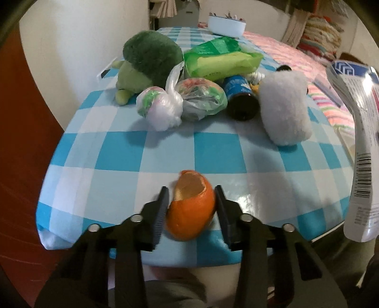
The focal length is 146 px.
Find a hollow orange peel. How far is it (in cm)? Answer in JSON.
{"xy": [192, 215], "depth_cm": 9.6}
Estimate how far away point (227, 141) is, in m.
0.172
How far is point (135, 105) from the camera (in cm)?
20.1
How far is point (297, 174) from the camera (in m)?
0.151
